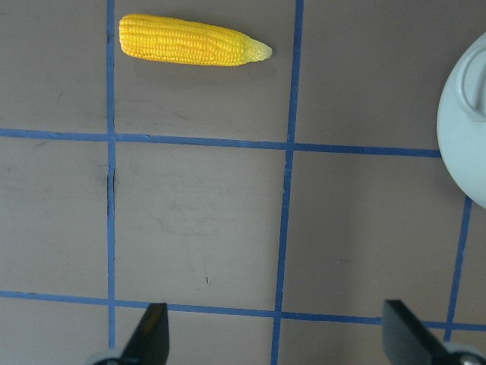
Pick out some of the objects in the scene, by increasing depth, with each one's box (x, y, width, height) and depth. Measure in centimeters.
1. white pot lid: [437, 33, 49, 175]; 37.9 cm
2. yellow corn cob: [119, 14, 153, 52]; 41.2 cm

